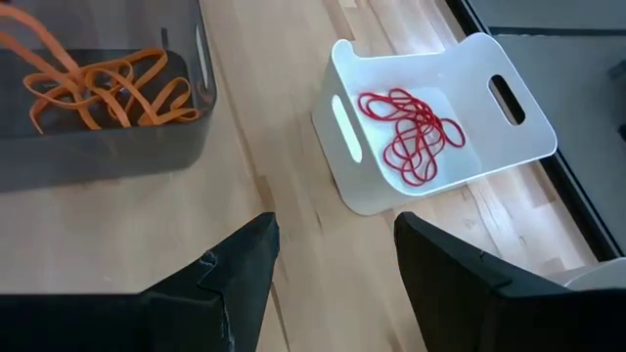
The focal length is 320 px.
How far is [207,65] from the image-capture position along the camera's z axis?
21.2cm

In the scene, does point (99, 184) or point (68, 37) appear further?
point (68, 37)

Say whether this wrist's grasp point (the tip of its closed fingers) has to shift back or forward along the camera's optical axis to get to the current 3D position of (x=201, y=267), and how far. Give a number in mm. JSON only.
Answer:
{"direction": "back", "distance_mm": 42}

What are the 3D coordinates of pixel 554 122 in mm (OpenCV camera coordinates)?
(1434, -305, 1872)

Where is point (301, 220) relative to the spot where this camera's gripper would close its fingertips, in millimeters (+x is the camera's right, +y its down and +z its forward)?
(-20, 21, 162)

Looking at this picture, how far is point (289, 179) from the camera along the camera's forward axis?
0.282m

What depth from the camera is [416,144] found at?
1.072ft

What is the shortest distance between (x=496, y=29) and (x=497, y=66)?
7.219ft

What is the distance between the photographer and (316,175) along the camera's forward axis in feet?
0.957

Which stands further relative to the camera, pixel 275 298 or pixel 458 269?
pixel 275 298

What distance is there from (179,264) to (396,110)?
0.254m

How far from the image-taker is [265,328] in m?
0.231

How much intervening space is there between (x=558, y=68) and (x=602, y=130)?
482mm

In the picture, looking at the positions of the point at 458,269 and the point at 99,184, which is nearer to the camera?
the point at 458,269

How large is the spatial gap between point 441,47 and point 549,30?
8.426 feet

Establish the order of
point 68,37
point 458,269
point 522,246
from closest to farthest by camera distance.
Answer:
point 458,269
point 68,37
point 522,246

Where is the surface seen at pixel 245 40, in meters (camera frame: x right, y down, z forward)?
(-0.069, -0.138, 0.329)

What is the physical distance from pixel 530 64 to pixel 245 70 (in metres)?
2.360

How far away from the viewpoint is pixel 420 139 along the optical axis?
0.330 metres

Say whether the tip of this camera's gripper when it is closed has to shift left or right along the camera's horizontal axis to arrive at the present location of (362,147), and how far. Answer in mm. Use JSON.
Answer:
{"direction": "right", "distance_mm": 25}

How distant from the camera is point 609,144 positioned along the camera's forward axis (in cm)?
195.2

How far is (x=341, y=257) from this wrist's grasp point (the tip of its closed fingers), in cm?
16.8

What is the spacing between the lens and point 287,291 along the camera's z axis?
0.805 feet

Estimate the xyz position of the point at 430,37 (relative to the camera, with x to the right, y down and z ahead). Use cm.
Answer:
(15.7, -18.1, 42.1)

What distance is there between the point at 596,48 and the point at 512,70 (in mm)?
2955

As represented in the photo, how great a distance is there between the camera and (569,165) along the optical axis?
1.235 ft

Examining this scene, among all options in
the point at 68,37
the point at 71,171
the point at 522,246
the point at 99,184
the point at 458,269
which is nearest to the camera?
the point at 458,269
